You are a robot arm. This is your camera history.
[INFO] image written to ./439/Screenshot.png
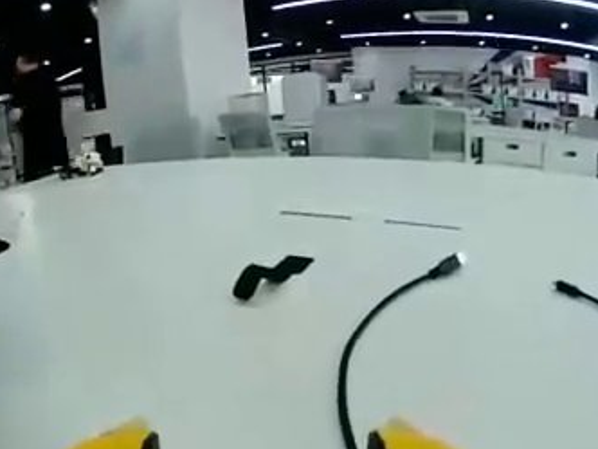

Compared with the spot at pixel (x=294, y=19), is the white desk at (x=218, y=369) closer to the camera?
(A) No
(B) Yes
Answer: (B) Yes
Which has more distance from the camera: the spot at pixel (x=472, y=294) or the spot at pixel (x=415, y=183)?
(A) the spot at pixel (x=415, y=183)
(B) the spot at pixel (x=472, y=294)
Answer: (A) the spot at pixel (x=415, y=183)
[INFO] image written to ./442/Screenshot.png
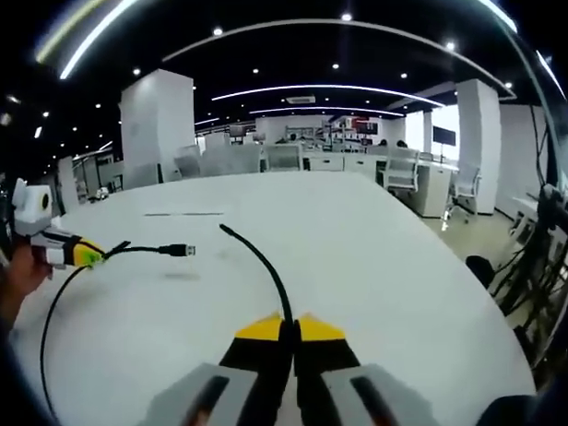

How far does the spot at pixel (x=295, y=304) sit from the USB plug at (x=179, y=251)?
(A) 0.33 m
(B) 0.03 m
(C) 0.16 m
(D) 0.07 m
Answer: (C) 0.16 m
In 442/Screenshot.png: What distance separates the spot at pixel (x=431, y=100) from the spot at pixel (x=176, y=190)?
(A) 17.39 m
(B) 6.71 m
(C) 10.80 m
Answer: (B) 6.71 m
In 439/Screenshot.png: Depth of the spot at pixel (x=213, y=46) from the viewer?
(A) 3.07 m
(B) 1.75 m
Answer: (A) 3.07 m
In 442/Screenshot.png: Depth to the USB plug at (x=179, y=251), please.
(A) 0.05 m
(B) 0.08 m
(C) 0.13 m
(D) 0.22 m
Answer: (D) 0.22 m
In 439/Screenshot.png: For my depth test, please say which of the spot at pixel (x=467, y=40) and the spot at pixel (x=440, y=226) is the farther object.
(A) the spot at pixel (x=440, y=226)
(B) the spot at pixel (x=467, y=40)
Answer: (B) the spot at pixel (x=467, y=40)
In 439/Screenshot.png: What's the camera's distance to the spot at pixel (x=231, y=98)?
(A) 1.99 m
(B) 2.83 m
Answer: (B) 2.83 m
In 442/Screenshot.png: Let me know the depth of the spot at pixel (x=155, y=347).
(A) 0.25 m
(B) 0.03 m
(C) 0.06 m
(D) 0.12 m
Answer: (D) 0.12 m
